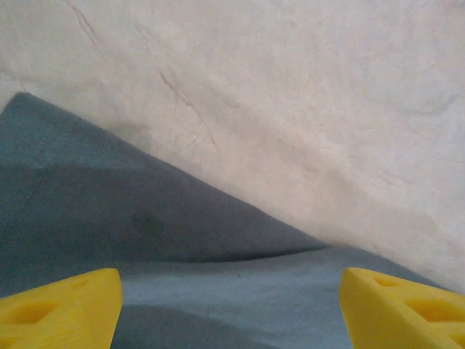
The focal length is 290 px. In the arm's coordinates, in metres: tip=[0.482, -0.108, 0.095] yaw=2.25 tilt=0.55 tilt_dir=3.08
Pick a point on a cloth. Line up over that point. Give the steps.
Cloth: at (219, 275)
Where the gripper would land: (182, 233)
Error right in the image ≈ 0.021 m
Error up in the image ≈ -0.026 m
Image right, in the arm's axes = (cos(yaw), sin(yaw)) = (cos(2.25), sin(2.25)) = (-0.628, 0.778)
Image up, in the arm's axes = (-sin(yaw), cos(yaw)) = (-0.778, -0.628)
Move = error right * image right + error up * image up = 0.021 * (-0.628, 0.778) + (-0.026) * (-0.778, -0.628) = (0.007, 0.033) m
New position = tip + move = (0.482, -0.108) + (0.007, 0.033) = (0.489, -0.075) m
Distance to move = sqrt(0.007^2 + 0.033^2) = 0.034 m
Lined up to begin with (within 0.02 m)? 0.034 >= 0.02, so no
